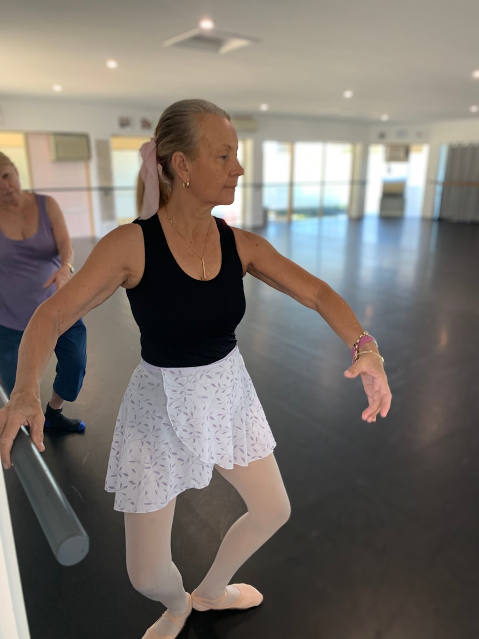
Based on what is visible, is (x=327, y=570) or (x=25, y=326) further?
(x=327, y=570)

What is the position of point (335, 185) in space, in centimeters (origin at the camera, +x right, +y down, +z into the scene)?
(282, -394, 1442)

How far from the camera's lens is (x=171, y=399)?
117cm

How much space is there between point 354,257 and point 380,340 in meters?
4.04

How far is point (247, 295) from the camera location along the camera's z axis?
5562mm

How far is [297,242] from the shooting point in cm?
931

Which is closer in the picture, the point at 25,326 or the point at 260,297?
the point at 25,326

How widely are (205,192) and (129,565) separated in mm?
932

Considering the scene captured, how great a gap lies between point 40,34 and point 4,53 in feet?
3.23

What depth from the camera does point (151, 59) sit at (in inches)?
221

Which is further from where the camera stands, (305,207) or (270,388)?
(305,207)

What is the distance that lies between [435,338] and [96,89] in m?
6.37

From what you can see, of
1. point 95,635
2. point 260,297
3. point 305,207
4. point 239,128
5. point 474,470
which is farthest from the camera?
point 305,207

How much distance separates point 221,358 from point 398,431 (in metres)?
1.95

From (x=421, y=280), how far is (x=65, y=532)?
6.63 m

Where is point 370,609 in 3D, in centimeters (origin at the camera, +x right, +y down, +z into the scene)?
(45, 100, 169)

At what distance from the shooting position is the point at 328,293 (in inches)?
49.6

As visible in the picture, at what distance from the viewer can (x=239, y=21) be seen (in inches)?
164

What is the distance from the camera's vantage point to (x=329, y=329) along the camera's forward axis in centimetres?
454

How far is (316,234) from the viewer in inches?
414

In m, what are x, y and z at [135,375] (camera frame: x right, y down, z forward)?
(-0.26, 0.14, 1.22)

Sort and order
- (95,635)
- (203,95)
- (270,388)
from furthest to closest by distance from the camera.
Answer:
(203,95) > (270,388) > (95,635)

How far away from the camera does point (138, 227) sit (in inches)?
43.6
